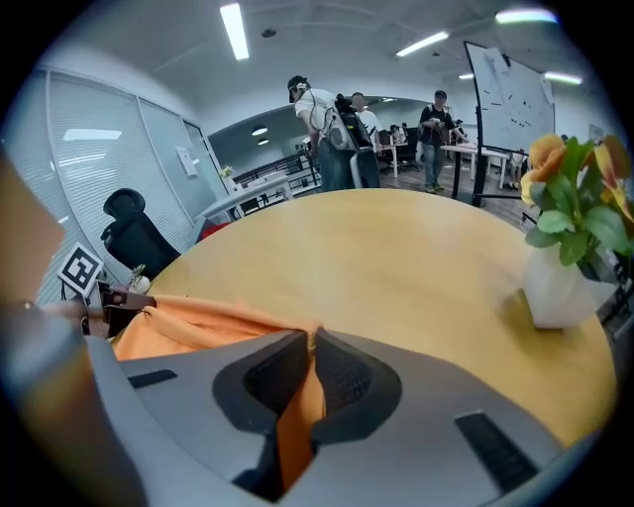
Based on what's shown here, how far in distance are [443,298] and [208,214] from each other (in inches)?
64.17

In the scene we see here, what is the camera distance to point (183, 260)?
39.9cm

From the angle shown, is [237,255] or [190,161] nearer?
[237,255]

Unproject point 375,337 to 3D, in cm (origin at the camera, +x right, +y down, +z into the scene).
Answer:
(5.0, 6.5, 10.6)

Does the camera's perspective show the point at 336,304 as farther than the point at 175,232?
No

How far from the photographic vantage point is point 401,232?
0.655ft

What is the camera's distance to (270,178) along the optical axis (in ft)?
4.707

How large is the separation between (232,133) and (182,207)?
9.616 ft

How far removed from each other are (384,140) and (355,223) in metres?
4.295

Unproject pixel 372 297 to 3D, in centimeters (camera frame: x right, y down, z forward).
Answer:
(5.7, 4.0, 13.5)

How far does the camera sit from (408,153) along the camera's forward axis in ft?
10.211

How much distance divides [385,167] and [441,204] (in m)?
4.208

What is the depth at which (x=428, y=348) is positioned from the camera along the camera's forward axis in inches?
3.31

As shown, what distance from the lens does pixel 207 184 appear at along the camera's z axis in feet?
6.711

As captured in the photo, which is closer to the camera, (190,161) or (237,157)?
(190,161)

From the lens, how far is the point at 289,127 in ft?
10.305

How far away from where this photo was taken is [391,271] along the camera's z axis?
15.2 cm
